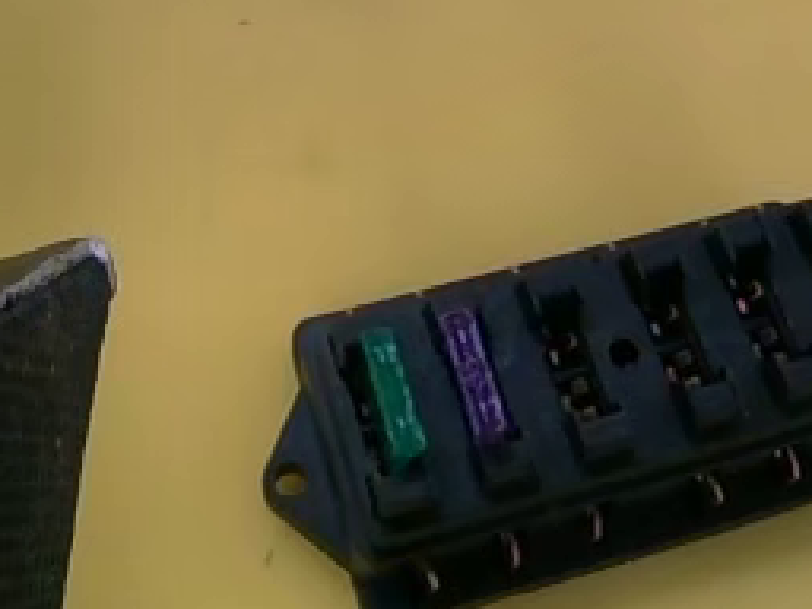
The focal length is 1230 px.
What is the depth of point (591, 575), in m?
0.198
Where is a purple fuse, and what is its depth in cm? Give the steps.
Location: (461, 328)
Opposite edges: (455, 312), (496, 446)
Size in the image = √((496 - 455)² + (446 - 312)²) = 140 px
Physical size ≈ 2.0 cm
Distance from the camera = focal length · physical size / size in the image = 1230 · 2.0 / 140 = 17.6 cm
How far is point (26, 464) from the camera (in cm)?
8.5
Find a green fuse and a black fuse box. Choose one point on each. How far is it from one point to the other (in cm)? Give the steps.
Green fuse: pixel (404, 432), depth ≈ 17.1 cm
Black fuse box: pixel (537, 423), depth ≈ 18.1 cm
Difference in the image plane ≈ 1.9 cm
Depth difference = 18.1 - 17.1 = 1.0 cm
Straight-line distance = √(difference in the image plane² + depth difference²) = √(1.9² + 1.0²) = 2.1 cm
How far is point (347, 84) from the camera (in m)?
0.236
